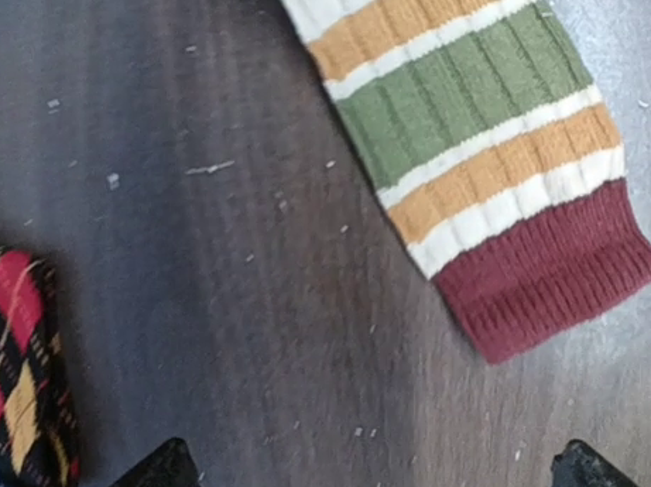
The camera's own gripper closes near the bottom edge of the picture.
How far is the red cuff at x=575, y=260 displaced sideways from the gripper fingers? Round it. Tell me briefly.

Looks like 3 inches to the right.

tool tip to the striped sock at x=462, y=91, in tool frame
Round it. Answer in a sentence.

Move the gripper 1 inch to the right, 3 inches up and 4 inches forward.

Along the line the hand is pointing, how far ahead of the fingertips does the red cuff at x=575, y=260 lie? Round it. Tell me briefly.

Around 3 inches forward.

